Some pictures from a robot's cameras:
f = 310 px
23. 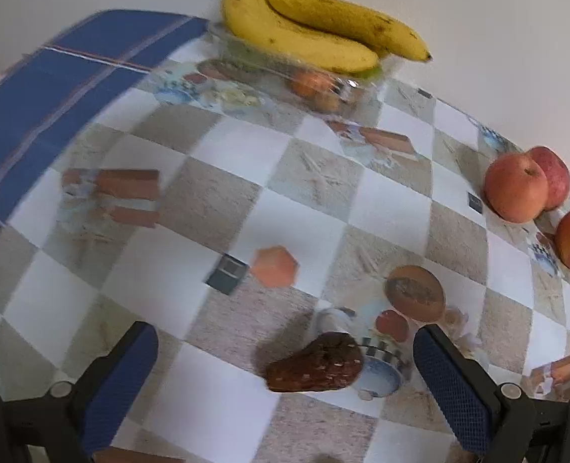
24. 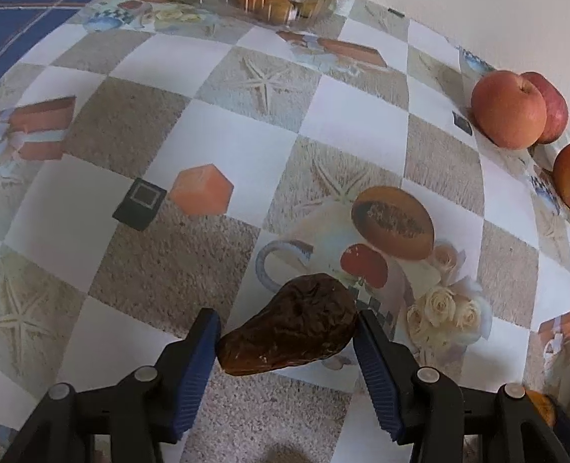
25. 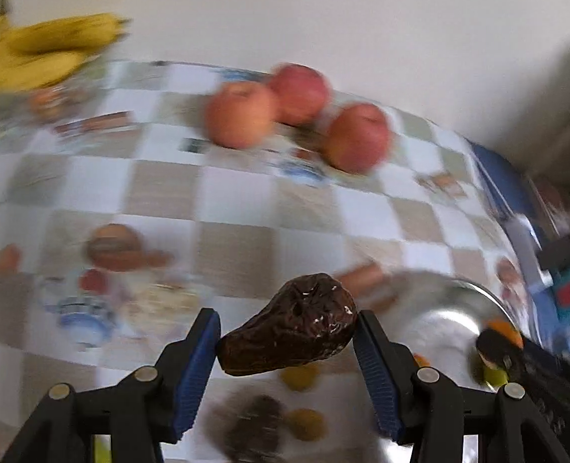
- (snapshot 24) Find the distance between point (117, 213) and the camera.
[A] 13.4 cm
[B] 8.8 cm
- [A] 13.4 cm
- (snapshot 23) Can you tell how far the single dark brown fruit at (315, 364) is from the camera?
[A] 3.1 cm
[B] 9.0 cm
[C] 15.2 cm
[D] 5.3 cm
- [C] 15.2 cm
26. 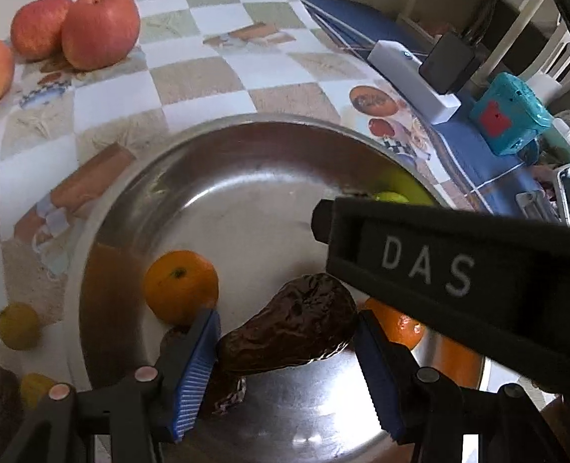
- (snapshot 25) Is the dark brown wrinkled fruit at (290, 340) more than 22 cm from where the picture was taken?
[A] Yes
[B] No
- [B] No
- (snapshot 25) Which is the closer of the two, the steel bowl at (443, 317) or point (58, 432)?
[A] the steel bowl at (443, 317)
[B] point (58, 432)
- [B] point (58, 432)
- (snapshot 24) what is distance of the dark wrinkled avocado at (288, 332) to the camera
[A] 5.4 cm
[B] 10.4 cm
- [B] 10.4 cm
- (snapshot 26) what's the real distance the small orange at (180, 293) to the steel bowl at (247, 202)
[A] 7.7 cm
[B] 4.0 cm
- [A] 7.7 cm
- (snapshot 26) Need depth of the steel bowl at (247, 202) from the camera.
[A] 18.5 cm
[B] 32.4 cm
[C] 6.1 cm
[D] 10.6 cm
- [A] 18.5 cm
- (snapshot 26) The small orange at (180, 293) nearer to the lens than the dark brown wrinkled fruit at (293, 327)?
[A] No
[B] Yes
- [A] No
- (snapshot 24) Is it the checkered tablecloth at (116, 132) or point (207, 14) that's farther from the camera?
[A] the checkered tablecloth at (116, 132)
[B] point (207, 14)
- [B] point (207, 14)
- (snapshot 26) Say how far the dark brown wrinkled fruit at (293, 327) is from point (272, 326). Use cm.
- 0.7 cm
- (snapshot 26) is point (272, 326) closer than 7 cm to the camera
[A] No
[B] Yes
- [A] No
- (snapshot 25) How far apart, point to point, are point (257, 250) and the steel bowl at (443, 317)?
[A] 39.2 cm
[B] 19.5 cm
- [B] 19.5 cm
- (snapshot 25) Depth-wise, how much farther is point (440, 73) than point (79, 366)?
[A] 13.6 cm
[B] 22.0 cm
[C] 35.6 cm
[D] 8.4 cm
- [B] 22.0 cm
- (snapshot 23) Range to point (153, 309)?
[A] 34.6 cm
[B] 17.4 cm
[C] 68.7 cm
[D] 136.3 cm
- [B] 17.4 cm
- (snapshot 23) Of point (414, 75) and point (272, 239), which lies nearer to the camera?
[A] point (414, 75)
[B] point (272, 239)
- [B] point (272, 239)
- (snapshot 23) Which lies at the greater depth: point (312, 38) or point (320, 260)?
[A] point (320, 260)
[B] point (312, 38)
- [B] point (312, 38)
